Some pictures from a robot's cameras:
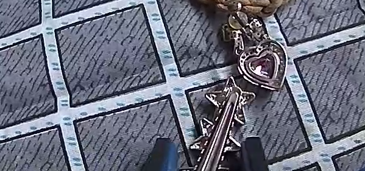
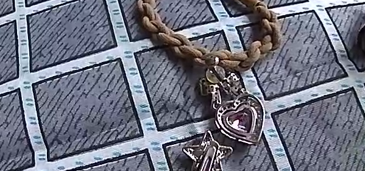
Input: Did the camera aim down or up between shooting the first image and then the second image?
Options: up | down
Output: up
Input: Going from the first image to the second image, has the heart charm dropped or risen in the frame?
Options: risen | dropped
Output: dropped
